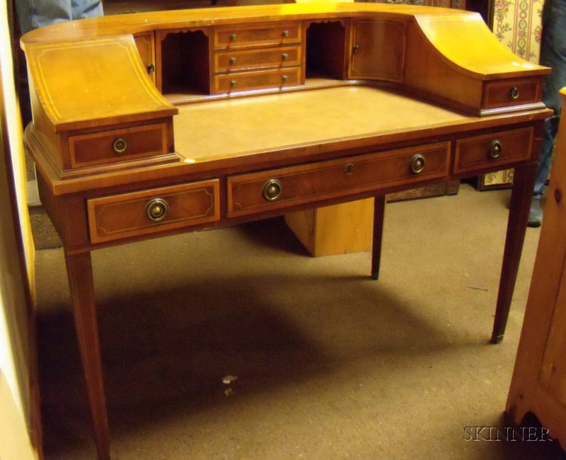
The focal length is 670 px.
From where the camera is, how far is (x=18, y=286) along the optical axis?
2.07 meters

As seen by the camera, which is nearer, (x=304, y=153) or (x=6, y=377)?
(x=6, y=377)

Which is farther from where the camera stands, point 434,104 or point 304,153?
point 434,104

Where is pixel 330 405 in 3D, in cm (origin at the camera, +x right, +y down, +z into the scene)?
(14, 53, 203)

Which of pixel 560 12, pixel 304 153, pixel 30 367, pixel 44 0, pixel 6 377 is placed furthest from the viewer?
pixel 560 12

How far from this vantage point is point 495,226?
3250 mm

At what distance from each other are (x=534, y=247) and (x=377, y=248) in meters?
0.84

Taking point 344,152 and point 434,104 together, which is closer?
point 344,152

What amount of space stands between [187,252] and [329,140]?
145 cm

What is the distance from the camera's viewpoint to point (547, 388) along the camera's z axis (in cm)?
184

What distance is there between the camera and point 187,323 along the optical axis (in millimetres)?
2453

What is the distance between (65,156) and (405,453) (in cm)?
119

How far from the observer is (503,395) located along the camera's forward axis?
2.09 metres

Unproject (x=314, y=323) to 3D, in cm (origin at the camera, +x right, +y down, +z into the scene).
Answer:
(11, 34, 245)

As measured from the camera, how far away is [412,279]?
9.05 feet

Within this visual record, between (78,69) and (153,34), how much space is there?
0.37 metres

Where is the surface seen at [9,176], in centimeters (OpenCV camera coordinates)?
(-86, -17, 212)

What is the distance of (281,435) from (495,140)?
105cm

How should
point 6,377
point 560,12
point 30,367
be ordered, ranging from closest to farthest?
point 6,377, point 30,367, point 560,12

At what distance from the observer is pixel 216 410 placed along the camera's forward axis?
201 centimetres

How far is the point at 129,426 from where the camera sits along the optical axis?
1943mm

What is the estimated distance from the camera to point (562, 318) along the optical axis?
174 cm

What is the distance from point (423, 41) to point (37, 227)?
1.84m
